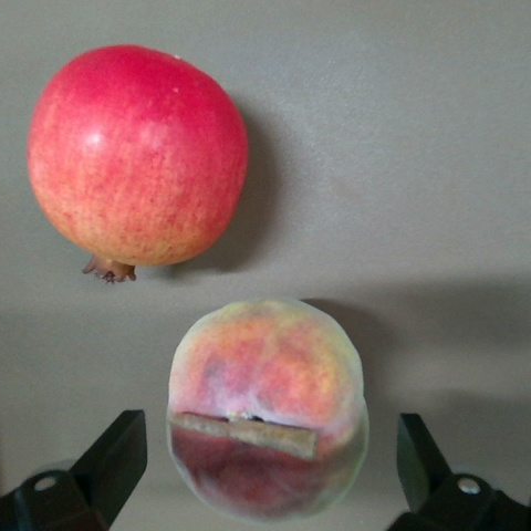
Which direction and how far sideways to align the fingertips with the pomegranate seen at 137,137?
4.0 centimetres left

